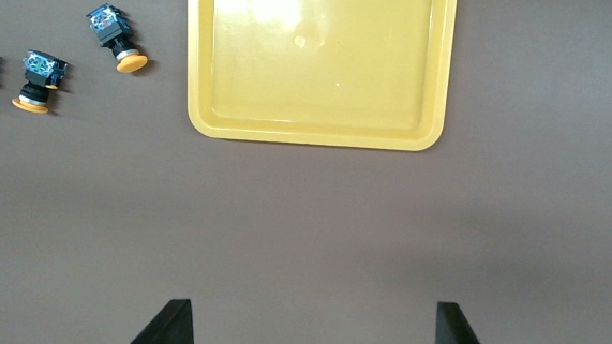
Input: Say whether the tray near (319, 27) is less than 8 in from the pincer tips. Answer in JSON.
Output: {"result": false}
